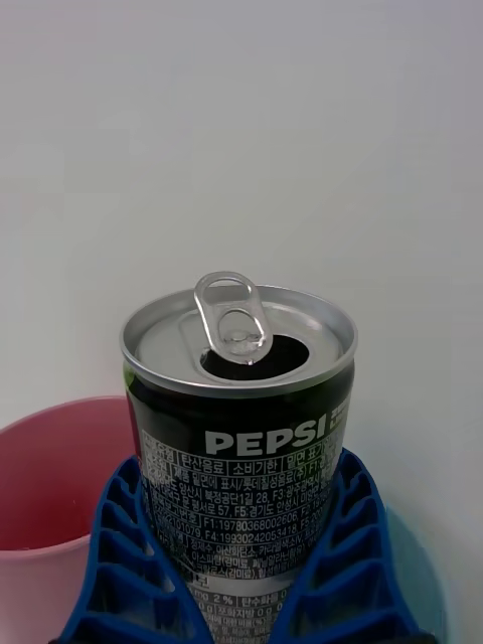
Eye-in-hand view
What's the range from the camera to point x=42, y=269? (Unit: centimeters)
=> The depth is 36.6 centimetres.
Can you tell if point x=56, y=195 is closer to the camera than point x=245, y=238?
=> No.
What's the distance from my viewpoint to point x=327, y=229? (Unit: centimeters)
=> I'd estimate 22.5 centimetres.
For this image, determine the depth of point x=38, y=94. (Unit: centimeters)
=> Maybe 29.2 centimetres.
Distance of point x=54, y=206 relative to point x=63, y=235? (Unit: centimeters)
=> Around 2.4 centimetres, point to point.
From this vantage point, how far off is point x=54, y=206? (Unit: centimeters)
=> I'd say 32.5 centimetres.
